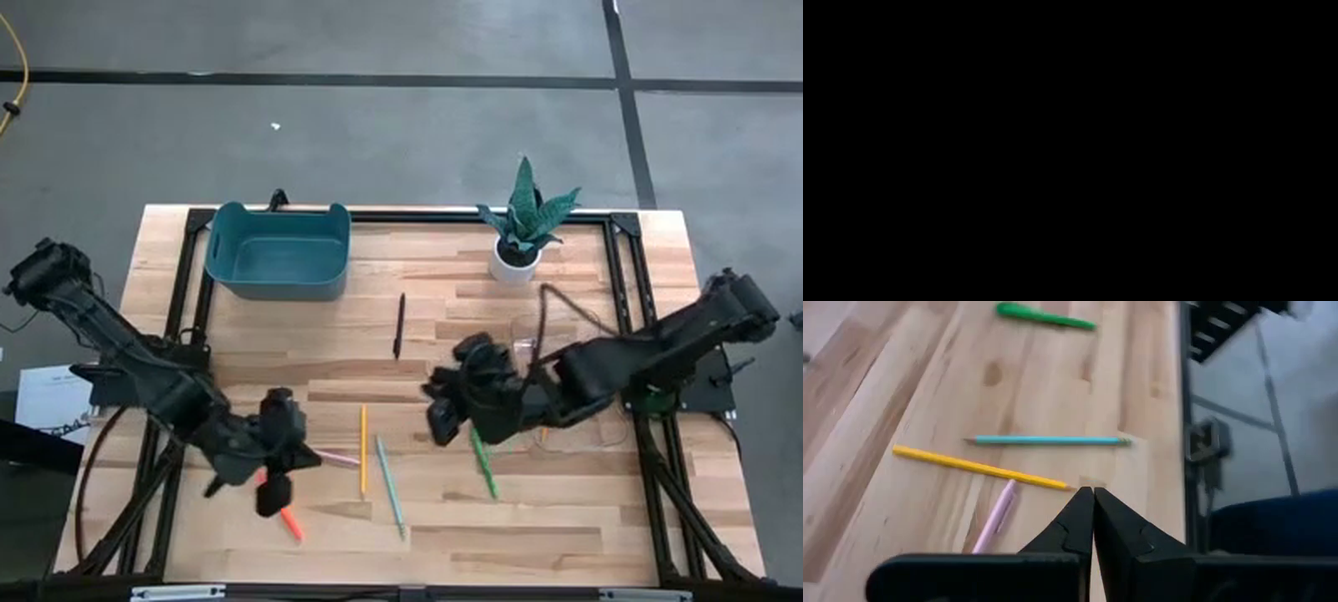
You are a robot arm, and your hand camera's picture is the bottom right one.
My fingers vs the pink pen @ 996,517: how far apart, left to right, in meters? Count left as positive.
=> 0.080
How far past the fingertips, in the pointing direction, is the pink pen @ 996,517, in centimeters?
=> 11.5
